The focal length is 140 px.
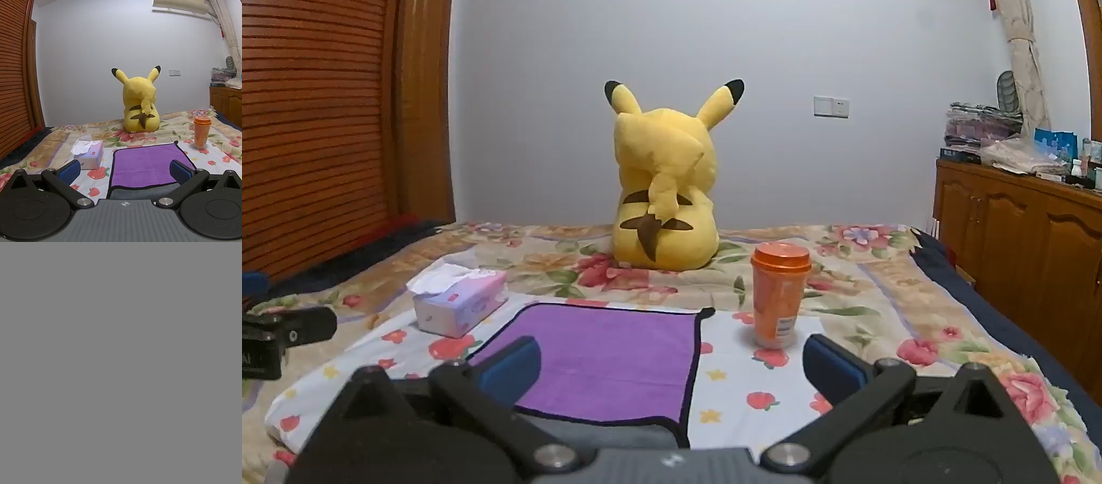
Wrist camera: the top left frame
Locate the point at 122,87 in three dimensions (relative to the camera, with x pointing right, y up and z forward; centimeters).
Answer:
(1.9, 44.6, 178.6)

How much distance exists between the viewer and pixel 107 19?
1.535m

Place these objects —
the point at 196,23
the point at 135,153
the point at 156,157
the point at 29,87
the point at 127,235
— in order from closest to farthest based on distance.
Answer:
1. the point at 127,235
2. the point at 156,157
3. the point at 135,153
4. the point at 29,87
5. the point at 196,23

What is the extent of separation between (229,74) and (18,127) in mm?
2333

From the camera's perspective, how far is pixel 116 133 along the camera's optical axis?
3.006 ft

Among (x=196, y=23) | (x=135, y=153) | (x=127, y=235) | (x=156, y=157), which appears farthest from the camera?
(x=196, y=23)

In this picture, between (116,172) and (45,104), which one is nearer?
(116,172)

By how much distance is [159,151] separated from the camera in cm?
55.2

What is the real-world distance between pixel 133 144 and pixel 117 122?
407mm

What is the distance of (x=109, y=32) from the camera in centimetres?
159.1

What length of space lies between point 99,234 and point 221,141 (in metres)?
0.756

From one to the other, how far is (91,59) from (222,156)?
1.771 metres

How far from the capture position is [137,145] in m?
0.641

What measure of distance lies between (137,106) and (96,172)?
0.506 metres

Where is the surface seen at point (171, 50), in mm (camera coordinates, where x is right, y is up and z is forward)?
(685, 987, 1652)

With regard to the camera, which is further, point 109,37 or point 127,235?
point 109,37

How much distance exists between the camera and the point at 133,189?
339 mm

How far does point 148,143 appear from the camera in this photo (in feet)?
2.273

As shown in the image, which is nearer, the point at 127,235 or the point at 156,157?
the point at 127,235

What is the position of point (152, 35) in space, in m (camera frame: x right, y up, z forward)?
(0.419, 1.181, 1.603)

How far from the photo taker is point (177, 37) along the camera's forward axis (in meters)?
1.596

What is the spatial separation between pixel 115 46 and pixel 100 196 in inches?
69.65

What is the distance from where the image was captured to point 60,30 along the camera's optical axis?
5.091ft
